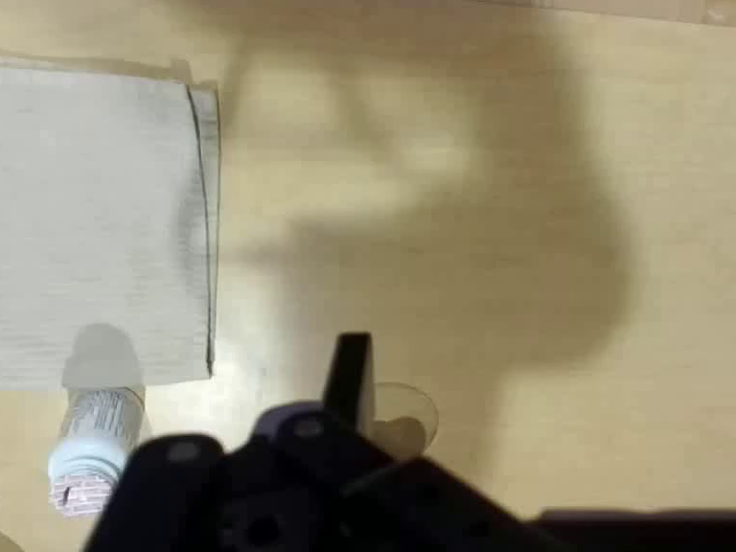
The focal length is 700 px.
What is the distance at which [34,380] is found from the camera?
0.508 meters

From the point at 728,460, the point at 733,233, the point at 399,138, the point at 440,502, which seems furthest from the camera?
the point at 728,460

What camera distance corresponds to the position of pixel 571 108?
47.4cm

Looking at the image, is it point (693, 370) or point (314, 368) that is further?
point (693, 370)

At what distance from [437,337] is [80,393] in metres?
0.259

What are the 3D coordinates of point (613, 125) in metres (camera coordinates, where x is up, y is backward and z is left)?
(0.106, -0.483, -0.173)

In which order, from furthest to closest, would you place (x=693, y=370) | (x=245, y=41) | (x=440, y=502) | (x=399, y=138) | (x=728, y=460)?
(x=728, y=460) > (x=693, y=370) > (x=399, y=138) > (x=245, y=41) > (x=440, y=502)

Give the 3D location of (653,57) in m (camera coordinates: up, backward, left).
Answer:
(0.149, -0.464, -0.193)

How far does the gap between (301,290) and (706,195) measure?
31.5 cm

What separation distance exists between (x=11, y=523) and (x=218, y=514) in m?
0.544

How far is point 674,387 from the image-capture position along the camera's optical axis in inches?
23.62

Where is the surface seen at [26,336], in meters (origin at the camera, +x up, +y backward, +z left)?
(-0.041, -0.493, 0.226)

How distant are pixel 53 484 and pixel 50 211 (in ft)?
0.555

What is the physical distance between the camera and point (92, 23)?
421 millimetres

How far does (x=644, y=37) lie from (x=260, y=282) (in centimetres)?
31.1

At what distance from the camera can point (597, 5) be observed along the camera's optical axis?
443 millimetres

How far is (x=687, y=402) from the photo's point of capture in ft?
1.998

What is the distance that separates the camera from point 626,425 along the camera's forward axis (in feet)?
2.008

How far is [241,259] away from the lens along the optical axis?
1.626 ft

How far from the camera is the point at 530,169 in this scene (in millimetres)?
491

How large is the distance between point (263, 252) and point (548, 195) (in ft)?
0.680

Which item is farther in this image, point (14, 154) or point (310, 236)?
point (310, 236)
